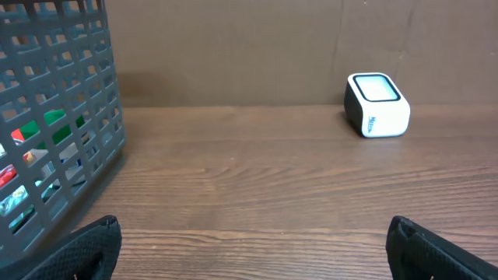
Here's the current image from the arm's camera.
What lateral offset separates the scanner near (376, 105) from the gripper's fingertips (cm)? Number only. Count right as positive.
+22.5

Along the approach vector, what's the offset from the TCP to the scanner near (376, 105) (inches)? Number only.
14.2

